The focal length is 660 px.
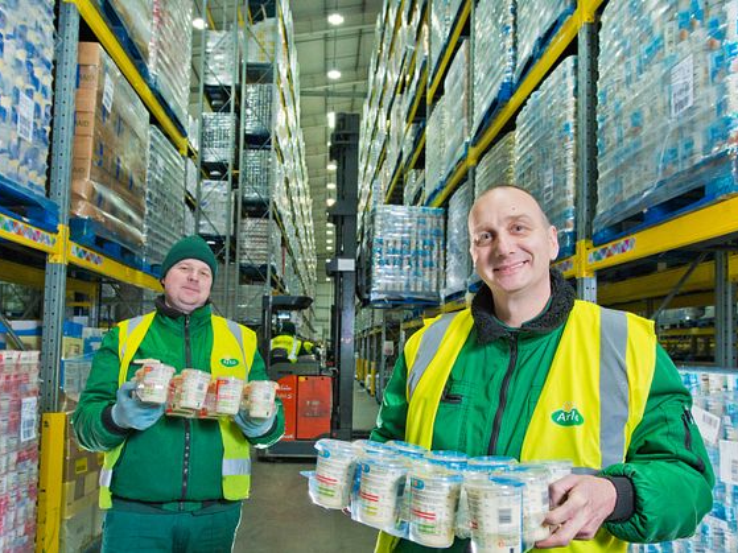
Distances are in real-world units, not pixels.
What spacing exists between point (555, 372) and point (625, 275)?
3956 mm

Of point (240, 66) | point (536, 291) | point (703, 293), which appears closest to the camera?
point (536, 291)

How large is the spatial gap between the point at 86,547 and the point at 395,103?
1026 cm

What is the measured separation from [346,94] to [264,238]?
14399mm

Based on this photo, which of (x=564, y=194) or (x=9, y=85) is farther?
(x=564, y=194)

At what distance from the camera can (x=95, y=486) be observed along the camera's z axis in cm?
426

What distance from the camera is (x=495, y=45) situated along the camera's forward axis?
17.4 ft

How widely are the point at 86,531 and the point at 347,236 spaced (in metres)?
5.98

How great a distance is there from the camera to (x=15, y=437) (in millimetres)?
3149

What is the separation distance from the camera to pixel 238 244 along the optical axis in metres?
10.5

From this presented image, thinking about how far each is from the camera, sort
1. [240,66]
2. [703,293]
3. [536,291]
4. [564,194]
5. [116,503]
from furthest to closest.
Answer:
1. [240,66]
2. [703,293]
3. [564,194]
4. [116,503]
5. [536,291]

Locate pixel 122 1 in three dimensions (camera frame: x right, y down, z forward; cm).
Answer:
(-164, -182, 440)

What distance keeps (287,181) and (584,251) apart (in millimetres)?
12366

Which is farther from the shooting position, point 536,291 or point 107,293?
point 107,293

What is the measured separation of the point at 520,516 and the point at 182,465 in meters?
1.75

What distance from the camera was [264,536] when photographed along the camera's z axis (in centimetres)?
543

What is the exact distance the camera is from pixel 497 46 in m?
5.25

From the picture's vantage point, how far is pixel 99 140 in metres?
4.06

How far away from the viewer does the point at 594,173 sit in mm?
3661

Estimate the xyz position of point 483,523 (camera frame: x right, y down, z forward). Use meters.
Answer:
(0.22, 0.47, 1.27)

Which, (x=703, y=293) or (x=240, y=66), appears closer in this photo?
(x=703, y=293)

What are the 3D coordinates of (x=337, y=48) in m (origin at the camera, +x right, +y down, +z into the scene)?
(-1.10, -7.95, 23.08)

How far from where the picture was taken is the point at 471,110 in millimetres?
6403
